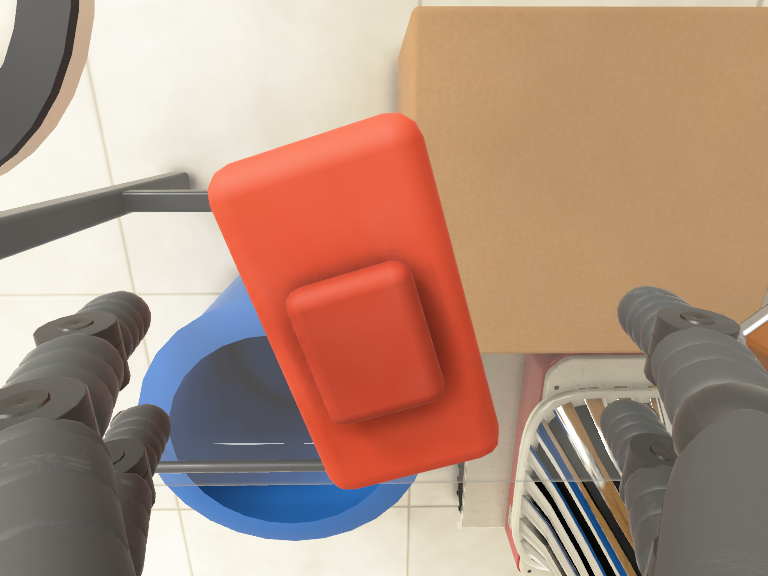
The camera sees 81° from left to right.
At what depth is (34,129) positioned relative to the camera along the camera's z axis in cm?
14.9

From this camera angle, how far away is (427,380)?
0.462ft

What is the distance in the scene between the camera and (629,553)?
62.0cm

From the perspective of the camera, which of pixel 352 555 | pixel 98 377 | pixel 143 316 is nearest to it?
pixel 98 377

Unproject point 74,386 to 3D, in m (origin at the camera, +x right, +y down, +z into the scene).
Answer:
(-0.052, 0.017, 0.076)

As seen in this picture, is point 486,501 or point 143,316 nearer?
point 143,316

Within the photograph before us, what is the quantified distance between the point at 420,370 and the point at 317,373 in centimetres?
3.2

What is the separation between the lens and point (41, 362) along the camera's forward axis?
84 mm

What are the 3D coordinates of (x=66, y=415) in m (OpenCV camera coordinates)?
(-0.049, 0.020, 0.069)

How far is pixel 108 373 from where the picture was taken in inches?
3.55

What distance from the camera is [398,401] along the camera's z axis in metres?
0.143

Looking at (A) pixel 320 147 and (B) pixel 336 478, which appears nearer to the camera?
(A) pixel 320 147

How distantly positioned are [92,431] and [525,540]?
3.216ft

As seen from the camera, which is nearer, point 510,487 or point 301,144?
point 301,144

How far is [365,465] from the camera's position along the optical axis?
16.6cm

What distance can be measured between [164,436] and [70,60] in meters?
0.122

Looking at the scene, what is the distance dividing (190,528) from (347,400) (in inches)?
51.55

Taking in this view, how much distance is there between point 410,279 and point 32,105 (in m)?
0.133

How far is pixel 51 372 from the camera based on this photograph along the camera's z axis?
0.263 feet

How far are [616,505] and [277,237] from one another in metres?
0.722

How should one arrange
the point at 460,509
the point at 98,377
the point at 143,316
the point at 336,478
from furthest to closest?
1. the point at 460,509
2. the point at 336,478
3. the point at 143,316
4. the point at 98,377

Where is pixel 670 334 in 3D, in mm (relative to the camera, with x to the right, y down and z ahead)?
(63, 10, 99)

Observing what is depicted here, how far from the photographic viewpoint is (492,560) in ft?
4.089
